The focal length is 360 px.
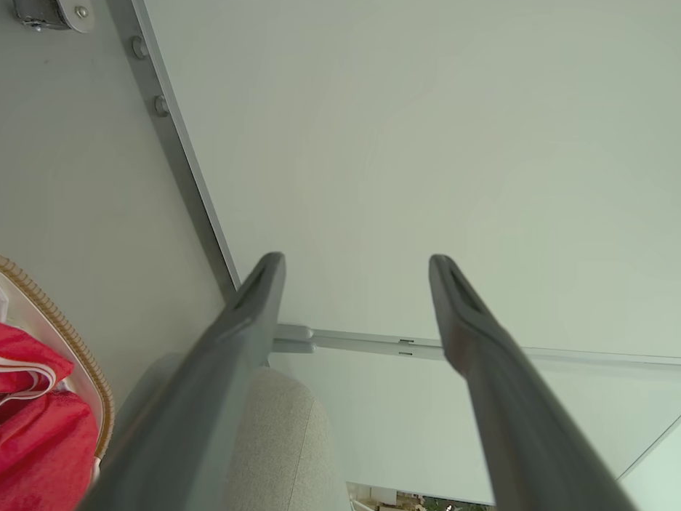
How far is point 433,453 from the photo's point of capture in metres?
1.287

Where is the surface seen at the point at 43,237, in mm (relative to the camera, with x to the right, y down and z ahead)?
(-405, -25, 473)

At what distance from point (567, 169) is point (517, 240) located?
0.513 ft

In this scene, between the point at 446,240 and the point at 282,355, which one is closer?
the point at 446,240

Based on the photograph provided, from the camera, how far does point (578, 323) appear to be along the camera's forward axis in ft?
2.517

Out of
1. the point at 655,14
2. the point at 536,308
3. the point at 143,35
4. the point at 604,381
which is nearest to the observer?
the point at 655,14

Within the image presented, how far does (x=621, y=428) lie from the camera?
989 millimetres

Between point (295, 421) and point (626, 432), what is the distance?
3.371ft

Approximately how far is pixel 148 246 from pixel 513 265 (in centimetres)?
71.1

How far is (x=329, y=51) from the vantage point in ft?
1.657

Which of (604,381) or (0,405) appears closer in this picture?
(0,405)

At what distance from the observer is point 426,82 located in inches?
20.01

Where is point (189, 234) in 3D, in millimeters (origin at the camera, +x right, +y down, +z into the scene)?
(-336, -48, 790)

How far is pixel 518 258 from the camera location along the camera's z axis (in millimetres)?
682

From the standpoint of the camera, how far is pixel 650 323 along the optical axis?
724 mm

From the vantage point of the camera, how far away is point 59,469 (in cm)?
32.0

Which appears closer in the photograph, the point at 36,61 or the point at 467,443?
the point at 36,61

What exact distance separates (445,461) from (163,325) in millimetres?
1149

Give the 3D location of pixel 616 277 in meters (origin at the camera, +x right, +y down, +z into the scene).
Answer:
(0.541, 0.043, 0.665)

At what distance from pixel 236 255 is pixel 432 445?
0.981 meters

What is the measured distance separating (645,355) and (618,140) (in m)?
0.575

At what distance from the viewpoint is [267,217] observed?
0.726m

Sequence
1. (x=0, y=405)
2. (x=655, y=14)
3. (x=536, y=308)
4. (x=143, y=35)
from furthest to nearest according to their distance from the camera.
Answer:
1. (x=536, y=308)
2. (x=143, y=35)
3. (x=655, y=14)
4. (x=0, y=405)
